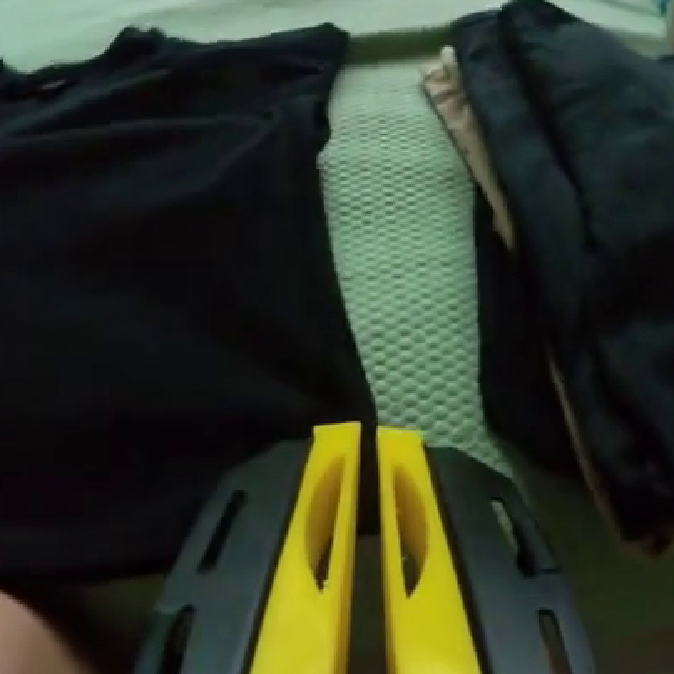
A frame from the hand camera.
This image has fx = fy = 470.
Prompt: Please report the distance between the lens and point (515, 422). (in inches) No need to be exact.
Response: I'd say 8 in.

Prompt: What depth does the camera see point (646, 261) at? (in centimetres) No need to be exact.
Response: I'd estimate 16 cm.

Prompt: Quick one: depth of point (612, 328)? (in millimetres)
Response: Depth: 155 mm.

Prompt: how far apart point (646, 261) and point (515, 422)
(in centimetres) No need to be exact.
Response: Just about 9 cm.

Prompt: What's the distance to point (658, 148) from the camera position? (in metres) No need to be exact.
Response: Estimated at 0.19 m.

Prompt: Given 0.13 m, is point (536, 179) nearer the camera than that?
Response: no

